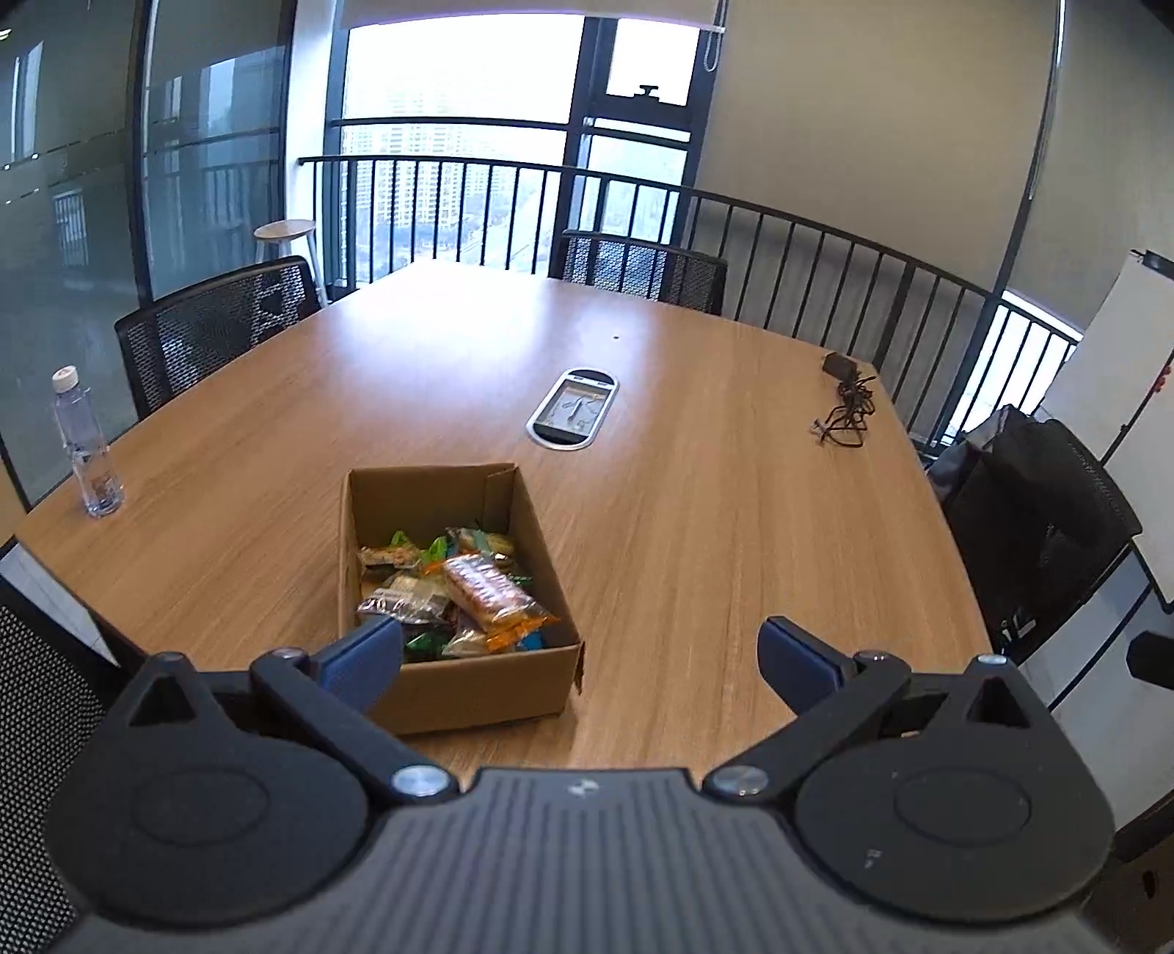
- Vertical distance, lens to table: 0.390 meters
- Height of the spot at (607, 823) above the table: 0.329 meters
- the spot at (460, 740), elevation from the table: 0.000 meters
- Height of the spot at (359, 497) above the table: 0.079 meters
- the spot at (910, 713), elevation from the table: 0.318 meters
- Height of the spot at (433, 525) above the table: 0.041 meters
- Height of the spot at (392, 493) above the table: 0.081 meters
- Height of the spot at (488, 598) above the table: 0.102 meters
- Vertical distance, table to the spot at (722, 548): 0.000 meters
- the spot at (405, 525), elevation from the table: 0.045 meters
